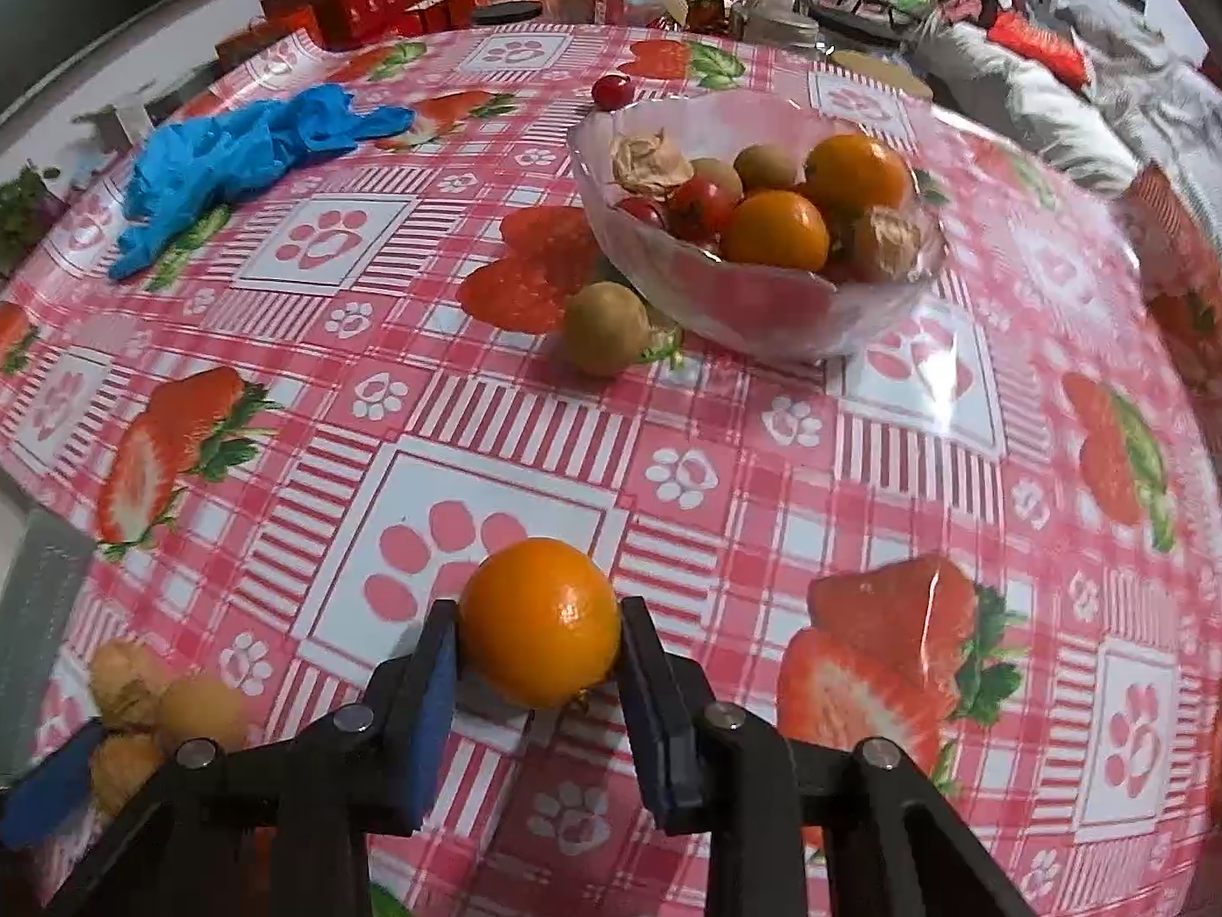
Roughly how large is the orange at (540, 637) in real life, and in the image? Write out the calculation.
True span ≈ 3.6 cm
Edge pixels: (534, 537), (545, 709)
Span in pixels = √((545 - 534)² + (709 - 537)²) = 172 px
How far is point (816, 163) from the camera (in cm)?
13.8
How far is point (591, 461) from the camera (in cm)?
14.8
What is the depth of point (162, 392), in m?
0.185
